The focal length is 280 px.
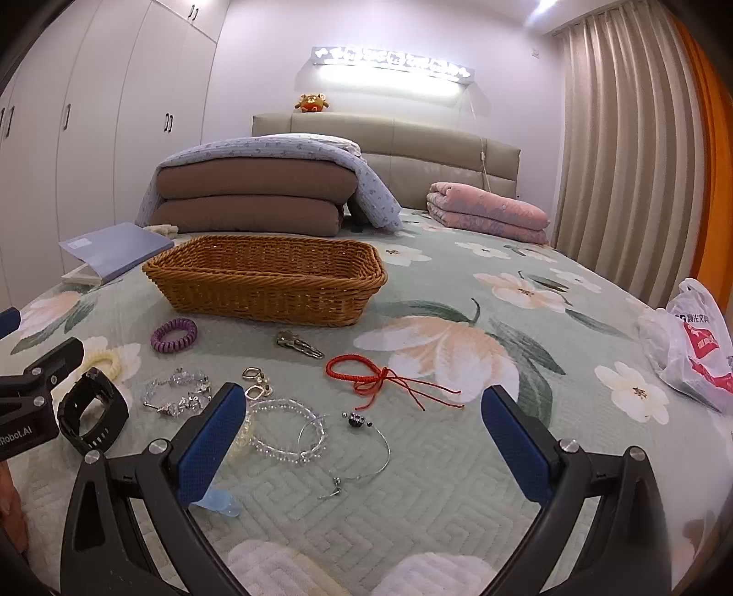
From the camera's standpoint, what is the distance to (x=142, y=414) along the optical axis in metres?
0.15

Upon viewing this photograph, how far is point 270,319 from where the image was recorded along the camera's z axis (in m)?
0.30

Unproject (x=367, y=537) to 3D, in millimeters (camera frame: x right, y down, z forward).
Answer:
(1, 124, 113)

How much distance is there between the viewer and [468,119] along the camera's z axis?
1.67m

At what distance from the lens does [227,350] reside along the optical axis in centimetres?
24.7

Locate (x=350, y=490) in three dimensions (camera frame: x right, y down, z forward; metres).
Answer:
(-0.009, 0.110, 0.141)

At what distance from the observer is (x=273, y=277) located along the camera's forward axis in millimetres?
257

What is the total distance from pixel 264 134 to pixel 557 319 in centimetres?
193.2

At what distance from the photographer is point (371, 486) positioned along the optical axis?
145 millimetres

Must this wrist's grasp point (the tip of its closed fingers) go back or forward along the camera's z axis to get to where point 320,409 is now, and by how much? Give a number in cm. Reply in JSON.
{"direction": "forward", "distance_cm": 7.1}

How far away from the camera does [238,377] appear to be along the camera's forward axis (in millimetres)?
217

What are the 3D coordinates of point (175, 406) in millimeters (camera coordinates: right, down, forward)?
(-148, 79, 172)

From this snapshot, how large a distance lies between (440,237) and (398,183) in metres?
0.92

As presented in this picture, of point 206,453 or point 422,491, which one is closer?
point 206,453

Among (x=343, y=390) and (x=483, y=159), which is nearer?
(x=343, y=390)

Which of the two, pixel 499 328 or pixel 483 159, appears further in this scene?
pixel 483 159

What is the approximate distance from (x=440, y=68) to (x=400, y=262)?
74.05 inches

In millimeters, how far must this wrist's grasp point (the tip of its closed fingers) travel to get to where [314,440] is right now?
79

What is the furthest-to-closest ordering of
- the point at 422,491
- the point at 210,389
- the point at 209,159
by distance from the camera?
the point at 209,159, the point at 210,389, the point at 422,491

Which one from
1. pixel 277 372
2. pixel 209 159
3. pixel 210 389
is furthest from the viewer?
pixel 209 159

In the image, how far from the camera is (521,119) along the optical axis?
1.63m

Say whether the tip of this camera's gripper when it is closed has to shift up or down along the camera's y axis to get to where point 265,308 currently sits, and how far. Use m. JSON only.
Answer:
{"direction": "up", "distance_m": 0.033}

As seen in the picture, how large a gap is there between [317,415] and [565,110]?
273.8 centimetres

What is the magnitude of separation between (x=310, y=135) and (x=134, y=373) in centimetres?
142.7

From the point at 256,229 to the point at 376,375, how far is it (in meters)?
0.66

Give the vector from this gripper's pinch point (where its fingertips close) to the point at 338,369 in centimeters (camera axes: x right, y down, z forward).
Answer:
(-2.5, 2.1, 11.9)

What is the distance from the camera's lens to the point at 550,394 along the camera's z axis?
22.9 centimetres
